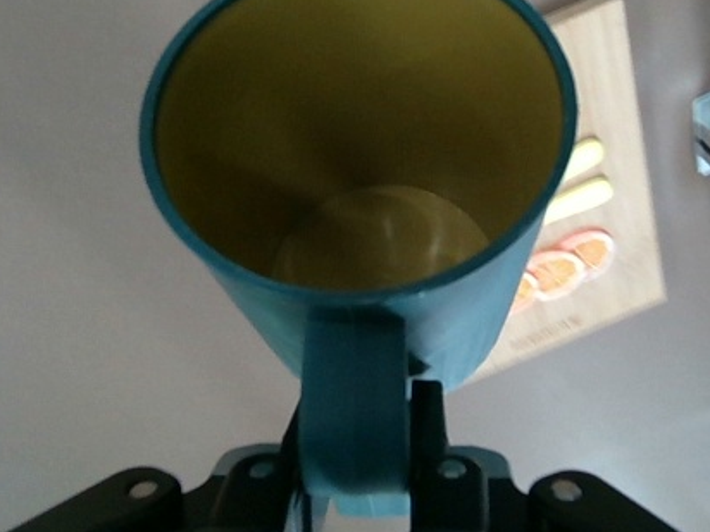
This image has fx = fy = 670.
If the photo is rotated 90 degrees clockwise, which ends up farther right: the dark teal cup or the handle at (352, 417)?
the dark teal cup

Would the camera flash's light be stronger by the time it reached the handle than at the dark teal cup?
yes

